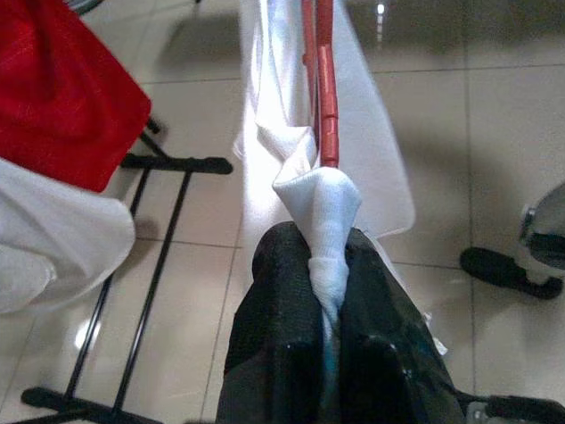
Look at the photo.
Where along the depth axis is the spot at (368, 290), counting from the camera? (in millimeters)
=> Roughly 62 mm.
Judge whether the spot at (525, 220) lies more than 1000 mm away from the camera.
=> No
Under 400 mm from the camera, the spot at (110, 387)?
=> No
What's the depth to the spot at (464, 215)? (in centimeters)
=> The camera is 82.6 cm from the spot at (464, 215).
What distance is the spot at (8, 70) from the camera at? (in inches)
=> The spot at (8, 70) sits about 23.5 in away.
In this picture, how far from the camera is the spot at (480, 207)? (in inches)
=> 32.5 in.
